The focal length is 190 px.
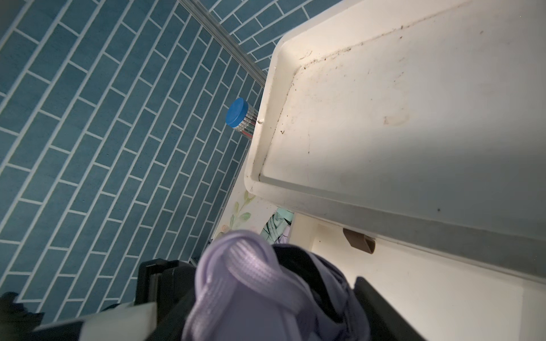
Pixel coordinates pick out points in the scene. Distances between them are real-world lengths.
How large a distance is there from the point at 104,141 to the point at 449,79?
0.690 meters

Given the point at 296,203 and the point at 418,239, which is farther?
the point at 296,203

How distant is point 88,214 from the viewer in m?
0.506

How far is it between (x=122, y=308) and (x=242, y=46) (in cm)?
77.7

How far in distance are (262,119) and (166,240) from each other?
1.993 ft

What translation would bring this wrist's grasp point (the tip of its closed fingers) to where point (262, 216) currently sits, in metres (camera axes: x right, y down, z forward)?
(-0.038, 0.058, 0.463)

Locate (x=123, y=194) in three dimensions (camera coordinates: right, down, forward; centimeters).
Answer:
(-43.9, 4.8, 55.3)

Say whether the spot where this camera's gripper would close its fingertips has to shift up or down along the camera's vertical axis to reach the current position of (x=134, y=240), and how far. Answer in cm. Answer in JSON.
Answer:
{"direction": "down", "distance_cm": 13.1}

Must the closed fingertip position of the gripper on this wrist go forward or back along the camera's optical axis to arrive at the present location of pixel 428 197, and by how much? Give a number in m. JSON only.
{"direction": "forward", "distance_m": 0.028}

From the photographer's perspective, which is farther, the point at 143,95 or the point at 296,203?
the point at 143,95

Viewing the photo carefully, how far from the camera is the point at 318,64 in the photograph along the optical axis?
24.0 cm

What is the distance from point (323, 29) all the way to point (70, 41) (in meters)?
0.595

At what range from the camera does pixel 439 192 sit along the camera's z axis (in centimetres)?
12.0

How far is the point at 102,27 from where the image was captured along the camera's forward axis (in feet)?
1.563

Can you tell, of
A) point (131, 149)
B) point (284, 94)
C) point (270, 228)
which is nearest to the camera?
point (284, 94)

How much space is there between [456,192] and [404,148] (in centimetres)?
4.2

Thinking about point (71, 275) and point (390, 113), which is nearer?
point (390, 113)

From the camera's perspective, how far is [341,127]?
18.7 centimetres

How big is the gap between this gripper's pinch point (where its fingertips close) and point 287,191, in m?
0.106

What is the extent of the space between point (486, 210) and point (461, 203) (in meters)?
0.010

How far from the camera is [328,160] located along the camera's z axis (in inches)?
7.22

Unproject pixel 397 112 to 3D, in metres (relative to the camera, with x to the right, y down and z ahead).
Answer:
(0.099, -0.049, 0.156)

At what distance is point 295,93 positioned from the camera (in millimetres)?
252

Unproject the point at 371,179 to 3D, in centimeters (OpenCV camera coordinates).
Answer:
(7.5, 0.2, 15.0)

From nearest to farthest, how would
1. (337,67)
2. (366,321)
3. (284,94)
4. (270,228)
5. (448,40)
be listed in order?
(366,321) < (448,40) < (337,67) < (284,94) < (270,228)

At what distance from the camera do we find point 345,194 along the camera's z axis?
160mm

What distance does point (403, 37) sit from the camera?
0.175 metres
